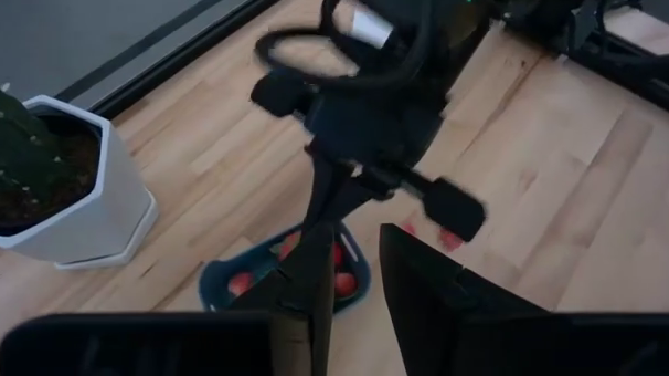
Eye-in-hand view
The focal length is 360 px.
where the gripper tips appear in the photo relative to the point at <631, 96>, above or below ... Below.
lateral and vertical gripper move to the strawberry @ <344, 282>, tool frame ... Right 1.1 cm, down 17.1 cm.
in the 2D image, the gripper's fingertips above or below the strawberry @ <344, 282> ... Above.
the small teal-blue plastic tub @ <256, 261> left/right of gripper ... Left.
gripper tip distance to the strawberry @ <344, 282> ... 27.6 cm.
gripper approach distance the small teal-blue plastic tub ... 23.2 cm.
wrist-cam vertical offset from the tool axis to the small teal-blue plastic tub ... Down 15.6 cm.
